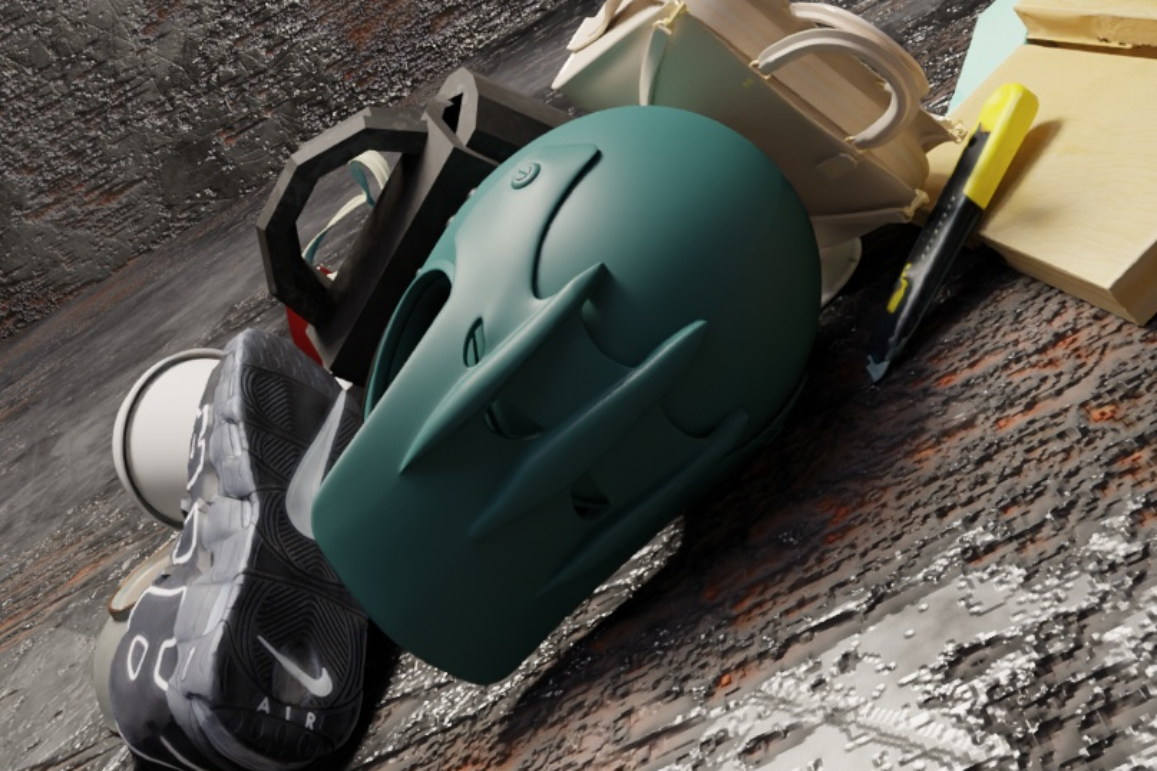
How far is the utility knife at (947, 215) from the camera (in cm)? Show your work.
Opposite edges: (1022, 85), (873, 382)
Actual span parallel to the image plane ≈ 16.3 cm
Span in the image = √((1022 - 873)² + (382 - 85)²) = 332 px
Focal length ≈ 1320 px
Distance from the camera = focal length · actual span / span in the image = 1320 · 16.3 / 332 = 64.8 cm
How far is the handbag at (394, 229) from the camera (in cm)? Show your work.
Opposite edges: (521, 93), (317, 360)
Actual span parallel to the image plane ≈ 19.4 cm
Span in the image = √((521 - 317)² + (360 - 93)²) = 336 px
Distance from the camera = focal length · actual span / span in the image = 1320 · 19.4 / 336 = 76.2 cm
